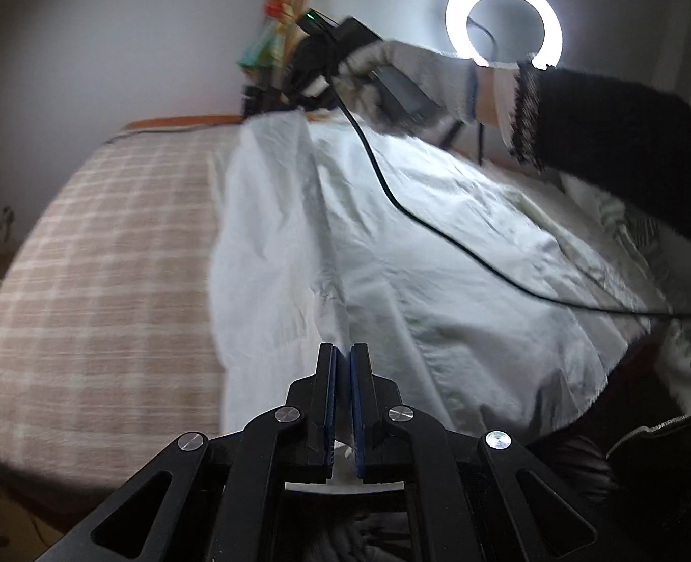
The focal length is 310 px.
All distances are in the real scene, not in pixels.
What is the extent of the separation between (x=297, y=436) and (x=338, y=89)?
0.926ft

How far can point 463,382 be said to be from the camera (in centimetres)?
21.0

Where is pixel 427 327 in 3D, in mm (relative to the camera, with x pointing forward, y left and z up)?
(239, -64, -37)

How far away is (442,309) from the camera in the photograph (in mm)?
258

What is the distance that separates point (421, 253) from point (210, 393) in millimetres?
237

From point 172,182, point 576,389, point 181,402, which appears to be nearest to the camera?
point 181,402

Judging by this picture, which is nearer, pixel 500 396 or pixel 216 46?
pixel 500 396

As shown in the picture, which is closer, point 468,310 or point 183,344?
point 183,344

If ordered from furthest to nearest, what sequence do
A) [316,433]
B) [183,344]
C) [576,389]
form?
[576,389] → [183,344] → [316,433]

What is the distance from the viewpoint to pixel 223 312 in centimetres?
19.9

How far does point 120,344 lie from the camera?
0.173m

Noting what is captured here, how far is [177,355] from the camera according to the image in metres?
0.182

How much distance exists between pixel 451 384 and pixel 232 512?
0.193 meters

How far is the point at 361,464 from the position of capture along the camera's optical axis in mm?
64

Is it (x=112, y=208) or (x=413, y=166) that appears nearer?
(x=112, y=208)

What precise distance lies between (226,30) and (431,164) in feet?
1.609

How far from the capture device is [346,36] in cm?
22.9

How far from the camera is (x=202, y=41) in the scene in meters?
0.439

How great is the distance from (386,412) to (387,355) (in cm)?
14.5

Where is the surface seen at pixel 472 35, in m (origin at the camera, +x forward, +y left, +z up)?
(0.490, -0.282, 0.538)

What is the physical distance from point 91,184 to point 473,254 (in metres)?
0.495

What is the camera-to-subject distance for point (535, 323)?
27.4cm

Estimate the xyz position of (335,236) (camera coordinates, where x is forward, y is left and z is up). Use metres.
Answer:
(0.307, 0.010, 0.044)
